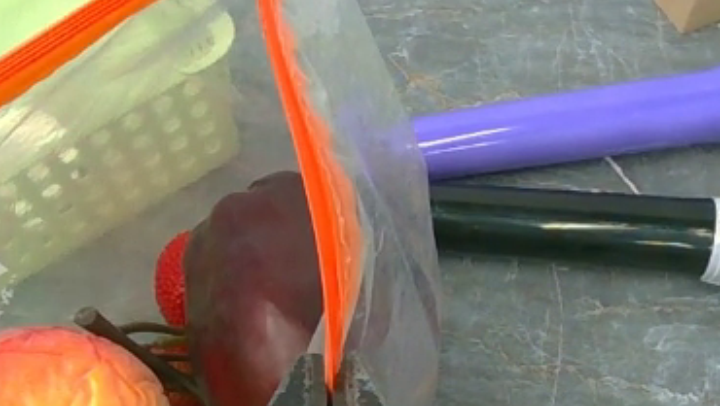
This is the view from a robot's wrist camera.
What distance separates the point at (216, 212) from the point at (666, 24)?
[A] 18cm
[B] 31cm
B
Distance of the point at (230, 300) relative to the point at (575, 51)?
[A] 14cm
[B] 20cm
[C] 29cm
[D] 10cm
C
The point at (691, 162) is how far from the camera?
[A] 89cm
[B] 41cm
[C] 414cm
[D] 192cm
B
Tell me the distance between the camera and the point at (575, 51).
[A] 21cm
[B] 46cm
B
